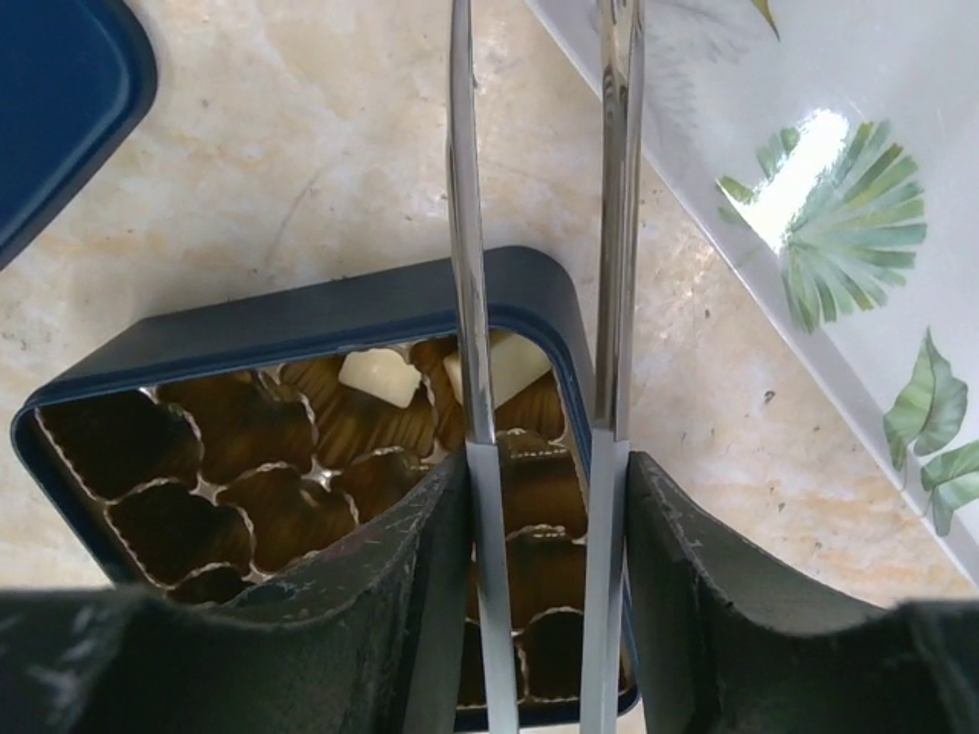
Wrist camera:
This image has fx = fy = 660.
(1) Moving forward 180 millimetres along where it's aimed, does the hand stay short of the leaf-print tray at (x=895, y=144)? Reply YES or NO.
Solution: NO
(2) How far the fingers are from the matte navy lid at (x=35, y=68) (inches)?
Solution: The matte navy lid at (x=35, y=68) lies roughly 8.1 inches from the fingertips.
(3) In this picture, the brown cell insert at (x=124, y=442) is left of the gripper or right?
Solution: With respect to the fingers, the brown cell insert at (x=124, y=442) is located on the left.
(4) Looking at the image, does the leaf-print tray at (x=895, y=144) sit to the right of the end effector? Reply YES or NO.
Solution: YES
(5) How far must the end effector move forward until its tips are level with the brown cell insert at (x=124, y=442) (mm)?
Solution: Only counting the approach direction, the brown cell insert at (x=124, y=442) is forward of the fingertip plane by 54 millimetres.
